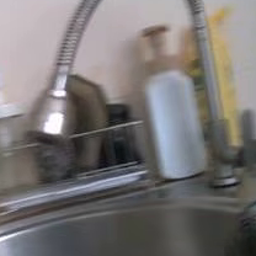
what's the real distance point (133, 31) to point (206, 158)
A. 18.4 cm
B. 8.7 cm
A. 18.4 cm
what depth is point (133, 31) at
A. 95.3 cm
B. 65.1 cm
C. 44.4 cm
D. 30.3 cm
B. 65.1 cm
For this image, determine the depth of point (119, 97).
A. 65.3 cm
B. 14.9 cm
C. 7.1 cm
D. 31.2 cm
A. 65.3 cm
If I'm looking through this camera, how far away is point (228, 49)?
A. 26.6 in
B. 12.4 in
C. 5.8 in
A. 26.6 in
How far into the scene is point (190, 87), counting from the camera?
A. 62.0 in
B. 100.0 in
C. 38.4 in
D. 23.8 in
D. 23.8 in
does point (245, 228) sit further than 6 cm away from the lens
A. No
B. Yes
B. Yes
